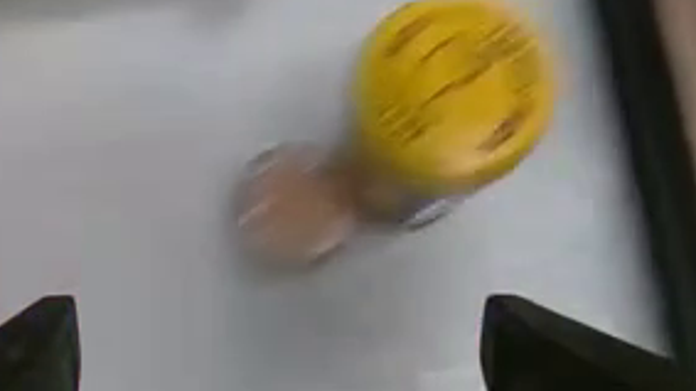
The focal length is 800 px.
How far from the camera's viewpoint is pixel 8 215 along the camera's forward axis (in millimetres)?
294

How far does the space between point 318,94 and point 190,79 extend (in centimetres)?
5.1

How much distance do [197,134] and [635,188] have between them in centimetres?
16.6

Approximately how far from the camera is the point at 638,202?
32.0 cm

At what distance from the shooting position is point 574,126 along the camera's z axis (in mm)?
322

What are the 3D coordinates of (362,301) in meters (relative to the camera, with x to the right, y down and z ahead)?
(0.004, 0.039, 0.303)

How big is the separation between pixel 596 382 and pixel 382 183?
0.464ft

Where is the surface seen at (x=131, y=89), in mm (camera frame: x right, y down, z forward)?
(-86, -42, 307)

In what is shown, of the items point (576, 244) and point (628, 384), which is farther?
point (576, 244)

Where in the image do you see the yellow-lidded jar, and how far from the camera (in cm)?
(451, 94), 20.2 cm

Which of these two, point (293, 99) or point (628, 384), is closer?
point (628, 384)

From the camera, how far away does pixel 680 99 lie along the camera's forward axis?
315 mm

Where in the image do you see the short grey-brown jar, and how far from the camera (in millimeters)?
[291, 207], 252 millimeters

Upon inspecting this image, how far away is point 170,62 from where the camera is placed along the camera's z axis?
310 millimetres

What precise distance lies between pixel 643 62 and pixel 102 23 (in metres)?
0.21

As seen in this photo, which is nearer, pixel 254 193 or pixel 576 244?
pixel 254 193

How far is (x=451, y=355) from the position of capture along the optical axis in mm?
303

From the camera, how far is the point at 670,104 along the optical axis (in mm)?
315

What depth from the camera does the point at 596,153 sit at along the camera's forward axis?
12.66 inches
